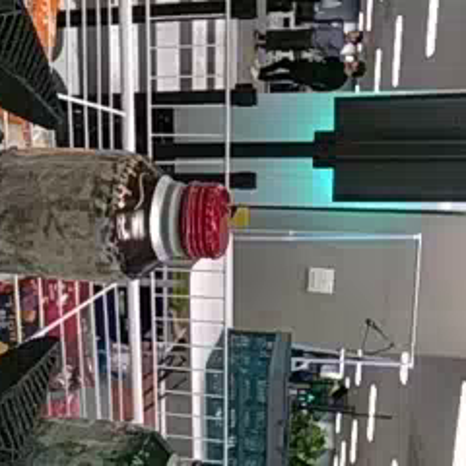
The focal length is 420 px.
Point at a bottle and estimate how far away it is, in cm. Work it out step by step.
Position in the image: (59, 212)
Endpoints: (85, 278), (95, 150)
Size in pixels = √((95 - 85)² + (278 - 150)²) = 128 px
Real size ≈ 6.1 cm
Distance from the camera = focal length · real size / size in pixels = 420 · 6.1 / 128 = 20.0 cm
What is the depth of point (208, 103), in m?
1.554
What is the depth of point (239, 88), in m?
1.552
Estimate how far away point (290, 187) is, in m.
2.074
